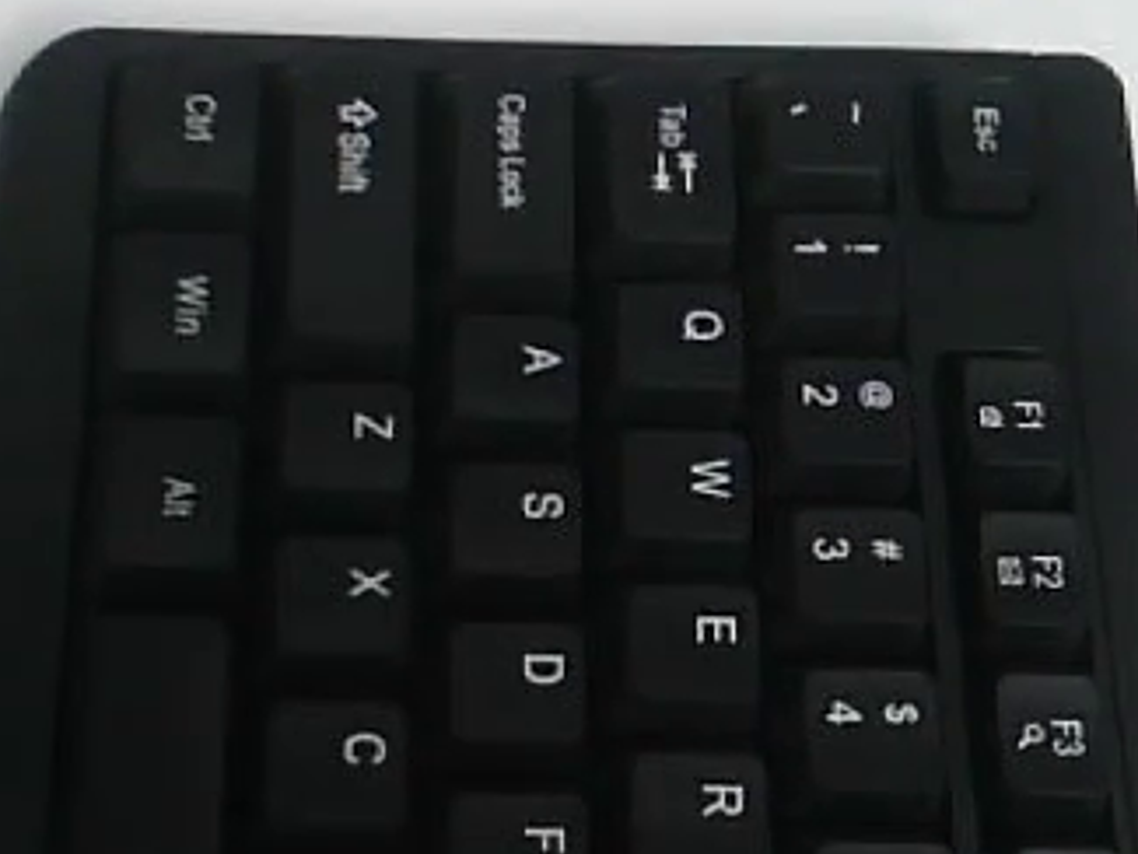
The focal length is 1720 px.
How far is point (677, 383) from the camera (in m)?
0.197
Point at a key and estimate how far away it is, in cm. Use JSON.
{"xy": [351, 120], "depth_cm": 20.7}
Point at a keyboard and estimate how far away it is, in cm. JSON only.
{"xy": [593, 481], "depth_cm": 19.5}
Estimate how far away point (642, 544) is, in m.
0.190
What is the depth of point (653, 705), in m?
0.184
